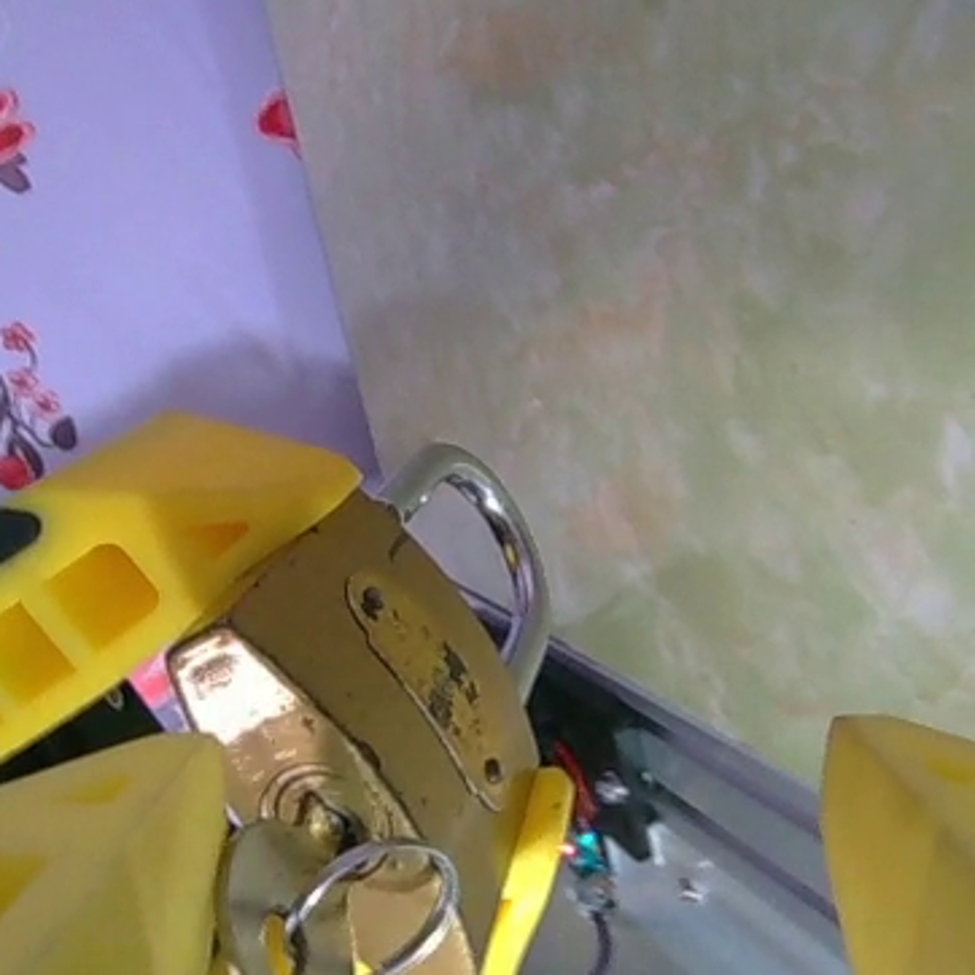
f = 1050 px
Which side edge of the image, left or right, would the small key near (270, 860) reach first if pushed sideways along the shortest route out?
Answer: Left
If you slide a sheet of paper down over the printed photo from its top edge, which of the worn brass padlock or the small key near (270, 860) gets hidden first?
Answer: The worn brass padlock
